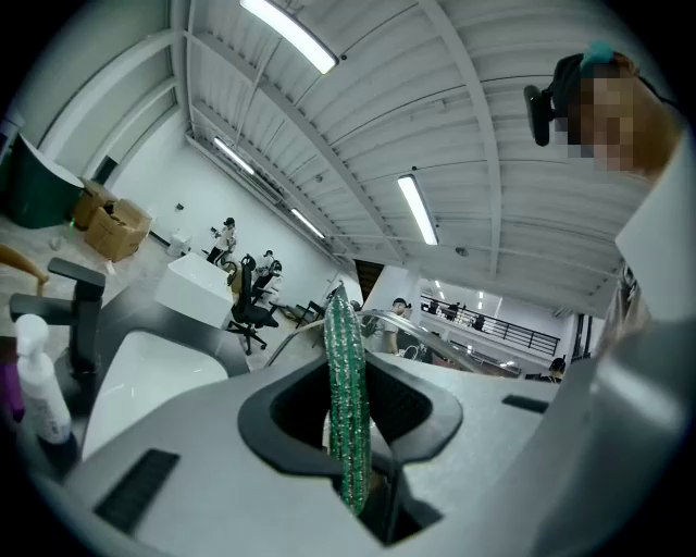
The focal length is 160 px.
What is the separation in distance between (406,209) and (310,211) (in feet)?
7.853

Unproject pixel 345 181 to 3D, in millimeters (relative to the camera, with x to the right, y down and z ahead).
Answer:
(5, -1466, 2325)

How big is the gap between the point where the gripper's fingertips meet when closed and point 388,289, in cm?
426.2

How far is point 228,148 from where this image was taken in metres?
2.524

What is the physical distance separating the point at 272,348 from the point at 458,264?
3786 millimetres

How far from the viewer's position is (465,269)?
2.902 m

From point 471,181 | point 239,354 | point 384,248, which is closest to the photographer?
point 239,354

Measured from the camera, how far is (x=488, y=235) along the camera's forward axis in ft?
6.264

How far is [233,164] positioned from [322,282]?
435.6cm

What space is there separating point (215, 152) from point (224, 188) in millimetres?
994

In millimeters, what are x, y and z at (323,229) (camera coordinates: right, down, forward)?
(-598, -1315, 4459)

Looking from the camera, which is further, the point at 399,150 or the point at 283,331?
the point at 283,331

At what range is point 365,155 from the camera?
189.5 centimetres

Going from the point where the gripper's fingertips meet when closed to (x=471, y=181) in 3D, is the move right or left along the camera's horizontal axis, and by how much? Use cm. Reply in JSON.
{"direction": "right", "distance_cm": 141.4}

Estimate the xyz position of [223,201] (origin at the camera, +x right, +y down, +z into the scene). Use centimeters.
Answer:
(-323.4, -198.2, 356.9)

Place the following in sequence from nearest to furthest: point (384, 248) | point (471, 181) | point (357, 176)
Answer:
point (471, 181)
point (357, 176)
point (384, 248)

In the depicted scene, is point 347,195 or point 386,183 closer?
point 386,183

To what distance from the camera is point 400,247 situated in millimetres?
3664

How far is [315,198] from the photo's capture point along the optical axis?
362.0 cm

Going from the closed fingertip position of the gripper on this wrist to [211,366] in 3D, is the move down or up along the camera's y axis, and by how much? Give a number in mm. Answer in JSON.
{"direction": "down", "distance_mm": 219}

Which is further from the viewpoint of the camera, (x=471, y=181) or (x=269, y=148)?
(x=269, y=148)

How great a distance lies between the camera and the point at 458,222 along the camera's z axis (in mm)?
2082

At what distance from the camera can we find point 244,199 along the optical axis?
3.842 m

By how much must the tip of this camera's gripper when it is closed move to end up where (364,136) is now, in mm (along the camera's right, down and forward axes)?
(233, -1745, 1517)

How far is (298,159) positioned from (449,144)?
246.0 centimetres

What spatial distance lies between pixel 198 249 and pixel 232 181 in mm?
2046

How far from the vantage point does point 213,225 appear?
3.594m
